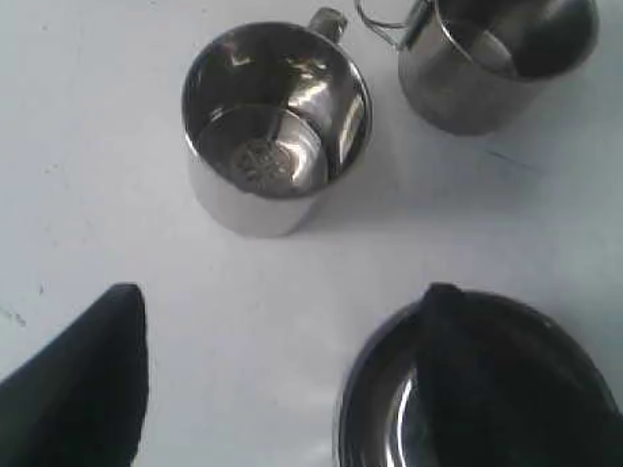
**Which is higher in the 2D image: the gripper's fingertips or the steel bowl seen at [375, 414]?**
the gripper's fingertips

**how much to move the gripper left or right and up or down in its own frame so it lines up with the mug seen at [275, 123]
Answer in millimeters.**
left: 2 mm, down: 35 mm

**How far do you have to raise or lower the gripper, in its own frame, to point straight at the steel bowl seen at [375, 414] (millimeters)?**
down: 140 mm

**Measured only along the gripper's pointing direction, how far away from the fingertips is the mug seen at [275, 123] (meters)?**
0.230 m

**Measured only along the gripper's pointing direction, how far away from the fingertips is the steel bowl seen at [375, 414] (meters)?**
0.137 m

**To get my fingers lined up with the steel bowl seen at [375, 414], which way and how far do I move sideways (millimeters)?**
right: 42 mm

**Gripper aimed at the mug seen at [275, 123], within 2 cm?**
no

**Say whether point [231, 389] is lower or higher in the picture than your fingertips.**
lower

